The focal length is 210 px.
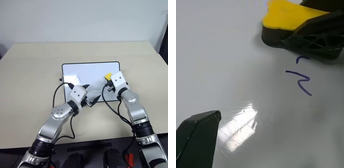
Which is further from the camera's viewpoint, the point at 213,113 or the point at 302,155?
the point at 302,155

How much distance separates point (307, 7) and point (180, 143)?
0.15 metres

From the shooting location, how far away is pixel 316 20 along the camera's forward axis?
0.14 metres

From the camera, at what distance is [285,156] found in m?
0.14

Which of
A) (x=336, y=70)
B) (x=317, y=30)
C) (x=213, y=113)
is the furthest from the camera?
(x=336, y=70)

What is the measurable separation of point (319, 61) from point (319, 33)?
0.06 m

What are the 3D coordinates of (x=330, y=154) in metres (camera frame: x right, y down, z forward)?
(0.052, 0.052, 0.148)

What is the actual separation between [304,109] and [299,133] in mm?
21

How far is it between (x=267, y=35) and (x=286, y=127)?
78 millimetres

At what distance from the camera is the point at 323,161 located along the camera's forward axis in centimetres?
14.4

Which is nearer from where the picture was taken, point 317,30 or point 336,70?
point 317,30

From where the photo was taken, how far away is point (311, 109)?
0.17 m

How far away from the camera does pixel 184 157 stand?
0.210 feet

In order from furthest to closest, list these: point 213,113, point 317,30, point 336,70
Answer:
point 336,70 → point 317,30 → point 213,113

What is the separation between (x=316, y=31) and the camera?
0.461ft

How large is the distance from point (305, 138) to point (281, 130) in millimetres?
19

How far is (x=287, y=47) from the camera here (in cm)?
19.1

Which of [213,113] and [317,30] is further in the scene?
[317,30]

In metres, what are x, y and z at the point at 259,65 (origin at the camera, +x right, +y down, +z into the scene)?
(0.000, -0.016, 0.179)

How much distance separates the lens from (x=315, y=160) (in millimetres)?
144

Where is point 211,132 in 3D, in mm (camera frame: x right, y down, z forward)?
(-21, 21, 90)

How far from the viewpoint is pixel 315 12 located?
0.17 m

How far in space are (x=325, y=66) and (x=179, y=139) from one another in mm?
155
